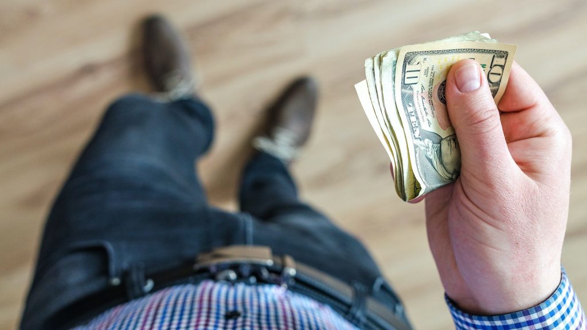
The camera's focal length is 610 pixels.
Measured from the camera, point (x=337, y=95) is 97.3 cm away.
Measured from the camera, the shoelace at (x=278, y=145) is 97.5 cm away.
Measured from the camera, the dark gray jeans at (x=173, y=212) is 69.8 cm away.
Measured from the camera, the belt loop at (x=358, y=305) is 63.6 cm away.
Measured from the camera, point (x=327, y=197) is 100.5 cm away.
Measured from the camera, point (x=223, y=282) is 60.8 cm away.
